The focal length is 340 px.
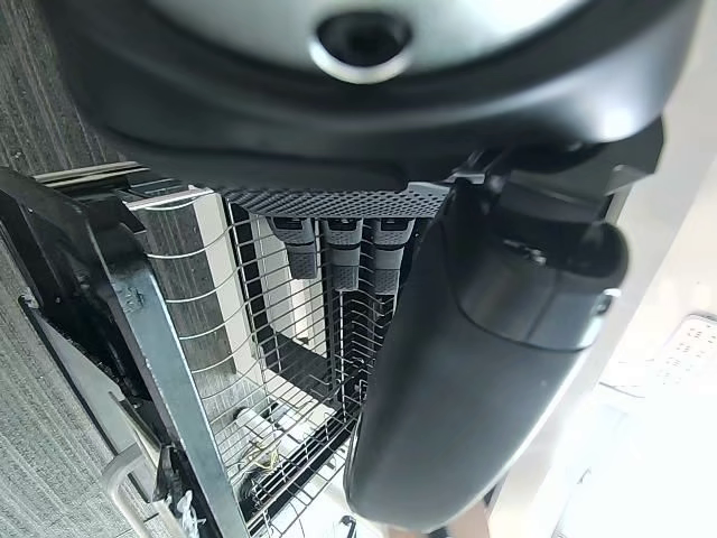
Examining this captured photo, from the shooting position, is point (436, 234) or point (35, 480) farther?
point (35, 480)

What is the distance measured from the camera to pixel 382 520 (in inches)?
3.84

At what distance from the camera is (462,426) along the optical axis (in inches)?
2.85

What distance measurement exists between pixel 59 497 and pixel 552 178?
1.056m

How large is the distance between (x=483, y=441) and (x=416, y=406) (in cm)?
1.6

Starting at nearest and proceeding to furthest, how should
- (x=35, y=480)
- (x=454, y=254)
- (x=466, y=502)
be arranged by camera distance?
1. (x=454, y=254)
2. (x=466, y=502)
3. (x=35, y=480)

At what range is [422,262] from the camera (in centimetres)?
6.9

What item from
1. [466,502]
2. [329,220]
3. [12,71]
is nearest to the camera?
[466,502]

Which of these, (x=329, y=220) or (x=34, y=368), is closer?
(x=329, y=220)

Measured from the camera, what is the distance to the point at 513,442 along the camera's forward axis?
0.236ft

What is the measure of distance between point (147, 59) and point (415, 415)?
0.249 feet

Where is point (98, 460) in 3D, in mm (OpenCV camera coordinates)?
(-615, 399, 750)

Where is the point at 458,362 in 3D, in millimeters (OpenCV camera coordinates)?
(16, 16, 65)

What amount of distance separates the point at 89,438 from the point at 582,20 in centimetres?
99.4

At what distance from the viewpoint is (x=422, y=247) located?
0.070 metres

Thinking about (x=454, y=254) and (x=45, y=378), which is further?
(x=45, y=378)

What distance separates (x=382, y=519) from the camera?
0.317 ft

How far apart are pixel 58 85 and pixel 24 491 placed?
2.431 ft

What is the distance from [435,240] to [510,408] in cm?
3.7

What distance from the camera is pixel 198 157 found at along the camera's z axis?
55 millimetres

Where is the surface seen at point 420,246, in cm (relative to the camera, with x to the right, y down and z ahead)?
(1.0, -0.7, 7.1)

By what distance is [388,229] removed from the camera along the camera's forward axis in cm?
15.2

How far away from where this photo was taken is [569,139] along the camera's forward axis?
0.054 metres
